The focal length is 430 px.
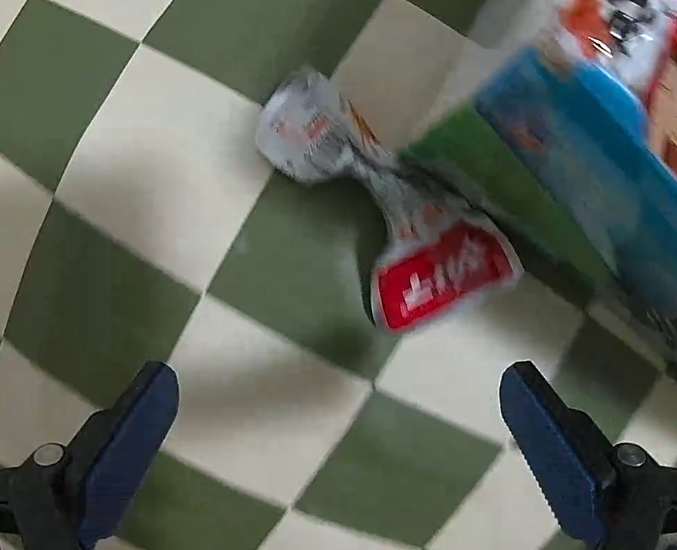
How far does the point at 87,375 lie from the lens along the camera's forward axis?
155mm

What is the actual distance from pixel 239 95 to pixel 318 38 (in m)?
0.038

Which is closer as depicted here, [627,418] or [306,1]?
[306,1]

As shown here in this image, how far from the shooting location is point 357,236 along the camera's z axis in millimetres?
160

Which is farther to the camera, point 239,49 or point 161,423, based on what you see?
point 239,49

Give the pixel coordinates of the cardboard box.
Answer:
(599,203)

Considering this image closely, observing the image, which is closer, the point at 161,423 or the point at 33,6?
the point at 161,423

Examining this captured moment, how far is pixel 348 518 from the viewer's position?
0.175m

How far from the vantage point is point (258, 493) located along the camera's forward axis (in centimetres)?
16.9

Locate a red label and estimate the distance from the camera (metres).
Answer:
(446, 278), 0.156 metres

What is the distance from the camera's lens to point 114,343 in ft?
0.508

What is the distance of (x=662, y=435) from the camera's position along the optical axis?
19.5 cm

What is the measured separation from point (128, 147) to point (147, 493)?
15.0cm

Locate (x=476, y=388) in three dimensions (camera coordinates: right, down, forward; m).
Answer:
(0.058, 0.049, 0.173)

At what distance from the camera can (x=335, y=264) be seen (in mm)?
160

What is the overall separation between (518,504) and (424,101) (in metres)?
0.200

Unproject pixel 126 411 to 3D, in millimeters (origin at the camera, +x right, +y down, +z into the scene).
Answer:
(-48, 32, 85)

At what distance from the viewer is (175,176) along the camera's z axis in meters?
0.150
